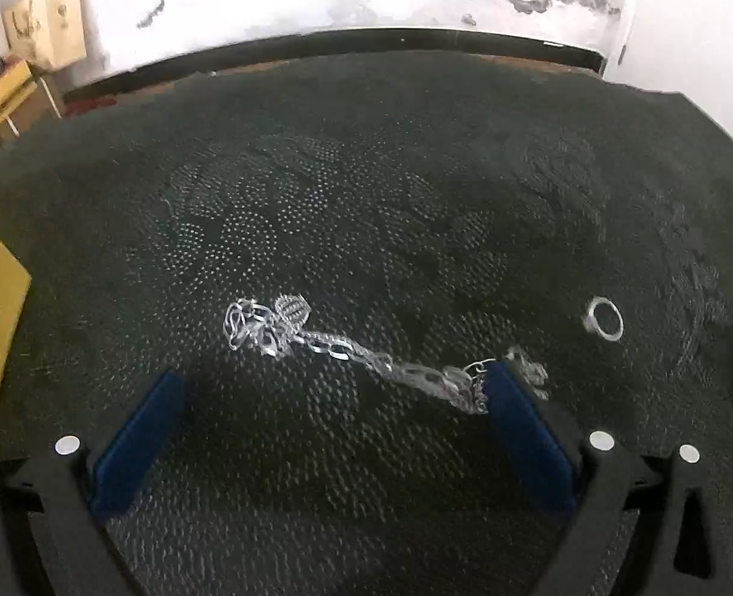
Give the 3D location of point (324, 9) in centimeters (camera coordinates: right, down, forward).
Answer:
(-12.5, -103.5, 101.8)

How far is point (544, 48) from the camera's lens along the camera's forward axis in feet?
4.010

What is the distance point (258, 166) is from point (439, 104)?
12.1cm

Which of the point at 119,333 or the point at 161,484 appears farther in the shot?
the point at 119,333

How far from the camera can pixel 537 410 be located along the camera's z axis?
0.280ft

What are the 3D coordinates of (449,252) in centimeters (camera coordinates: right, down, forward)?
(3.4, -1.8, 14.5)

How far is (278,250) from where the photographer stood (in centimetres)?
14.3

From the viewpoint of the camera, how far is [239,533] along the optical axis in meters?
0.089

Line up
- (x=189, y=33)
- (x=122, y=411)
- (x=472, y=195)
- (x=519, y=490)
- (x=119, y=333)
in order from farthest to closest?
(x=189, y=33)
(x=472, y=195)
(x=119, y=333)
(x=519, y=490)
(x=122, y=411)

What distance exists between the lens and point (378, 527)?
0.093 m

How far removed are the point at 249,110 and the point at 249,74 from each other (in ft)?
0.192

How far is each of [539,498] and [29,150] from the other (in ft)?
1.260

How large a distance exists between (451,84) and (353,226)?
0.507 feet

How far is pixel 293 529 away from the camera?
9.2 centimetres

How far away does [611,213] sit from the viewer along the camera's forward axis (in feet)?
0.535

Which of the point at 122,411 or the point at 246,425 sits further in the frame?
the point at 246,425

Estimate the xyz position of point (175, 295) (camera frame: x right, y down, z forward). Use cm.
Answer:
(-7.4, 0.0, 13.0)

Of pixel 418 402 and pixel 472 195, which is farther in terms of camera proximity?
pixel 472 195

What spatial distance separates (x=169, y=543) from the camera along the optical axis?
0.084 m

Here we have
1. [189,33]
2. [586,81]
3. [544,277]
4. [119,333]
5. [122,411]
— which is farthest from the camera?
[189,33]

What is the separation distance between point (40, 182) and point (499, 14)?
1.619 metres

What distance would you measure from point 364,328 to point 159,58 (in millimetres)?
1502

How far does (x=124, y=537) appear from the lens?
0.267ft
